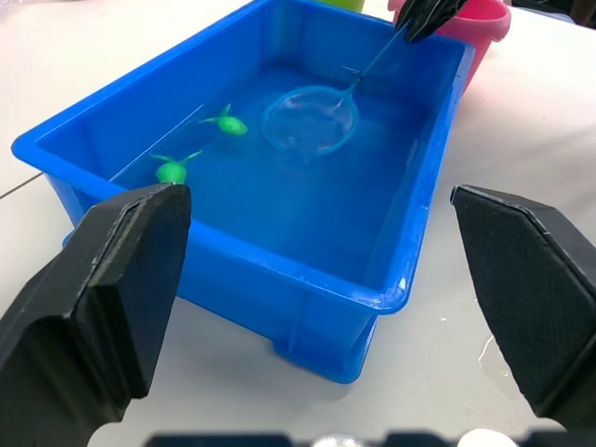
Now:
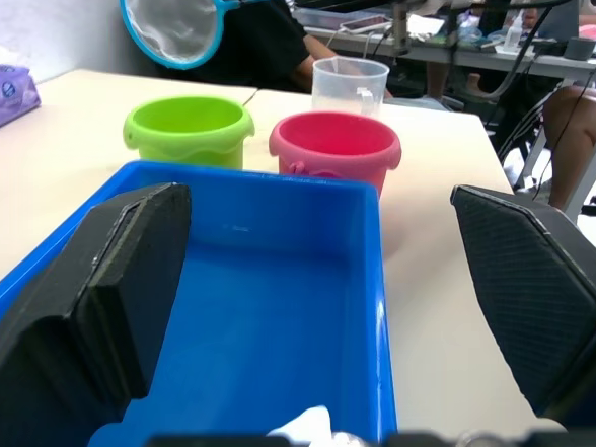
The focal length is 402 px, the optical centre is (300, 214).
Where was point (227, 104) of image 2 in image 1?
out of view
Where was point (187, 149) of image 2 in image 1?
out of view
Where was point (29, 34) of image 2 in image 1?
out of view
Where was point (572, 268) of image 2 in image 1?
on the gripper
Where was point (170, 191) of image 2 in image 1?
on the gripper
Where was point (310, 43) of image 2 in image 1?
out of view
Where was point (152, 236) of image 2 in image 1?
on the gripper
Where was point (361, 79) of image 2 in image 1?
out of view
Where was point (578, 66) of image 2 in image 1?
out of view
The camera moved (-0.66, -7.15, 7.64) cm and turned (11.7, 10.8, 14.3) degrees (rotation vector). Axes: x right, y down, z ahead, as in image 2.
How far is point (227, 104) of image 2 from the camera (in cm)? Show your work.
In image 1: out of view, so can't triangulate
Estimated depth ≈ 43.0 cm
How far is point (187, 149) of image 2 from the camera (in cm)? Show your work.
In image 1: out of view, so can't triangulate
Estimated depth ≈ 35.2 cm
